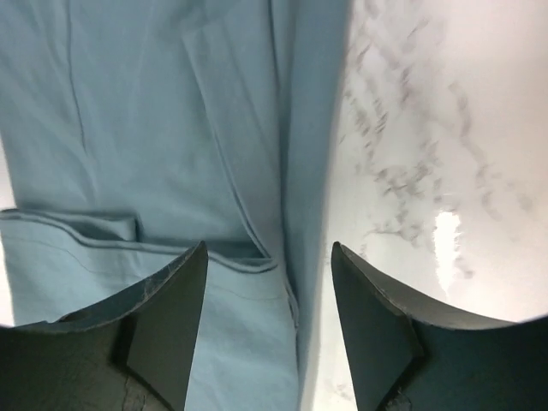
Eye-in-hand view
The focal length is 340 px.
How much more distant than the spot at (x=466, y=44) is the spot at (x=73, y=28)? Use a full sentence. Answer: The front-to-back separation from the spot at (x=466, y=44) back to the spot at (x=73, y=28) is 7.4 centimetres.
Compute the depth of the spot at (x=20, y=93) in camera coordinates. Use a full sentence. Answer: From the lens, the spot at (x=20, y=93) is about 25.6 centimetres away.
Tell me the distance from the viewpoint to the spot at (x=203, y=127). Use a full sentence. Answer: Measured from the camera, the spot at (x=203, y=127) is 19.9 centimetres away.
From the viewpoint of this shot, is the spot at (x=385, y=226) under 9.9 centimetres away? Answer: no
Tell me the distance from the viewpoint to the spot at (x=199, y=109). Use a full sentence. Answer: In camera coordinates, the spot at (x=199, y=109) has a depth of 19.8 centimetres.
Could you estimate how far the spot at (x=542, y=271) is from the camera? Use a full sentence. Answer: Relative to the camera, the spot at (x=542, y=271) sits at a depth of 16.1 centimetres.
